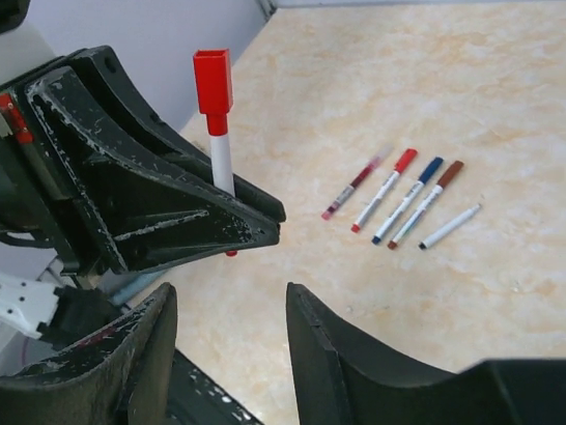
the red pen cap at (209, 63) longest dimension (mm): 33
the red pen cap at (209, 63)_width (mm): 14
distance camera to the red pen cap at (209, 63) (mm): 157
